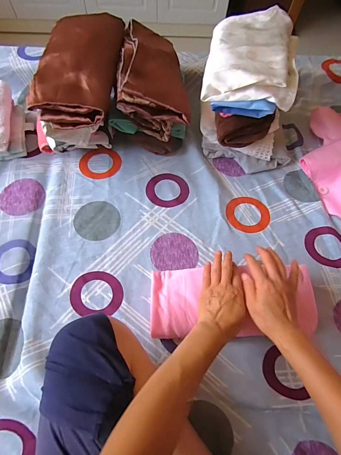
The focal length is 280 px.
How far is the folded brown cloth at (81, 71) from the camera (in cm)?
55.4
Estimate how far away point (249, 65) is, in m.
0.517
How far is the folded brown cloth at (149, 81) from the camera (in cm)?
60.7
